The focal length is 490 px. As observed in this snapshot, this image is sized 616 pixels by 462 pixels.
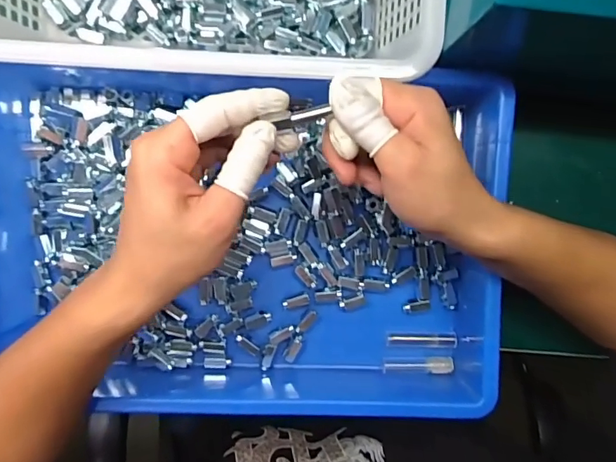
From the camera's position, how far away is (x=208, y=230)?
251 millimetres

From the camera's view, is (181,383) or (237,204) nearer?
(237,204)

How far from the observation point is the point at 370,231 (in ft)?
1.296

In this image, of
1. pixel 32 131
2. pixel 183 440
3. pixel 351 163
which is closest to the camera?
pixel 351 163

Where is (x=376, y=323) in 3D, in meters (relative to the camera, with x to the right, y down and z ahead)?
(0.056, 0.076, 0.401)

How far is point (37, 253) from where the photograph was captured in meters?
0.381

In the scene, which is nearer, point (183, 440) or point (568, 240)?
point (568, 240)

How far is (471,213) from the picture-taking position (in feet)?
0.915

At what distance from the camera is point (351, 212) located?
15.46 inches

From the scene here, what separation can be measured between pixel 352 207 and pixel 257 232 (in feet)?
0.256

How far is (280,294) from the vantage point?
1.310 feet

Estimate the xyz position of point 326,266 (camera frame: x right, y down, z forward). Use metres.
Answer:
(0.015, 0.028, 0.396)

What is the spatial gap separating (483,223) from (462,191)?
25mm

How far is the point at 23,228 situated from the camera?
0.371 m

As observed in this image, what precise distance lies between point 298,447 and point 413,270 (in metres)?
0.180

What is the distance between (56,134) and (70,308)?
0.164 meters

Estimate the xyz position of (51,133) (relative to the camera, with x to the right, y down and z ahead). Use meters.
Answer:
(-0.197, -0.075, 0.374)

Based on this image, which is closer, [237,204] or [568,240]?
[237,204]

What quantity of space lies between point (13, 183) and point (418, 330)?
334 millimetres

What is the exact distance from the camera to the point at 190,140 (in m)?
0.248

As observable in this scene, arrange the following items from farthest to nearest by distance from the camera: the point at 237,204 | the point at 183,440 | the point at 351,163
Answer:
the point at 183,440 → the point at 351,163 → the point at 237,204

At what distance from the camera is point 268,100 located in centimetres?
26.4

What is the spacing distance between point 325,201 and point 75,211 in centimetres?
19.3
